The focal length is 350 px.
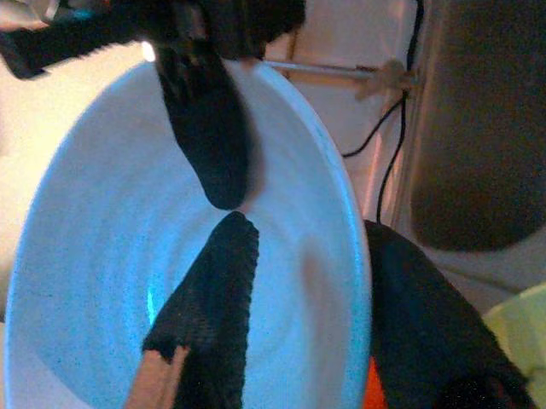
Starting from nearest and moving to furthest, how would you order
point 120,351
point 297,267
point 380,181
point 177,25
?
point 177,25 → point 297,267 → point 120,351 → point 380,181

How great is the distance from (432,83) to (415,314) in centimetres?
46.0

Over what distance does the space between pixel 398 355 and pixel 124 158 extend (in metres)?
0.138

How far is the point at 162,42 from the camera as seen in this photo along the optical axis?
0.100 m

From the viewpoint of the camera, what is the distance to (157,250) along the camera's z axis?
16.7cm

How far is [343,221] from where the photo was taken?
7.9 cm

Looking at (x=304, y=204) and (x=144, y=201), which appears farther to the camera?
(x=144, y=201)

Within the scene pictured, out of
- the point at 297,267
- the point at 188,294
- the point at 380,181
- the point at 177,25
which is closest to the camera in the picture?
the point at 188,294

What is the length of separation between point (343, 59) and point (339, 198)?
1.785ft

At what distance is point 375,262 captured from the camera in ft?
0.247

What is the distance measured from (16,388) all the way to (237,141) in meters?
0.143

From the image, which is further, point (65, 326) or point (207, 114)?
point (65, 326)

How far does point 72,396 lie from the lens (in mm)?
155

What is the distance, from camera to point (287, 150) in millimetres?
111

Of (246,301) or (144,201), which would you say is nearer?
(246,301)

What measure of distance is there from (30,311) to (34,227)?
0.040 meters

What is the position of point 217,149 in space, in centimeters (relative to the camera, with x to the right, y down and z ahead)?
(-2.1, -2.2, 12.4)

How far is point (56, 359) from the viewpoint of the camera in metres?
0.160

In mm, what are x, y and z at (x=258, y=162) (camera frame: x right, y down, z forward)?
(-7, -18, 129)

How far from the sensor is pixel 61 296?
0.168 m

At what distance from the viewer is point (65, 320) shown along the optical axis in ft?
0.545

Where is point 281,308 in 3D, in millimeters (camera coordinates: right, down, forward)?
(2, 37, 130)

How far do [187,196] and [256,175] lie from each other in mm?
42
